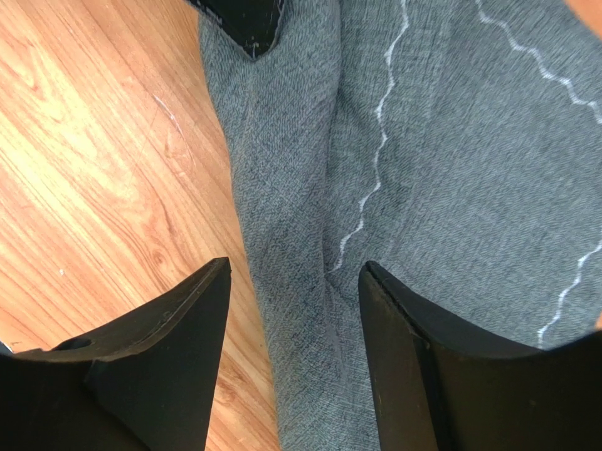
- How far away from the viewer does the light wavy stitch seen at 501,24 sit?
- 0.204 m
- Sideways adjustment for the light wavy stitch seen at 501,24?
- 0.106 m right
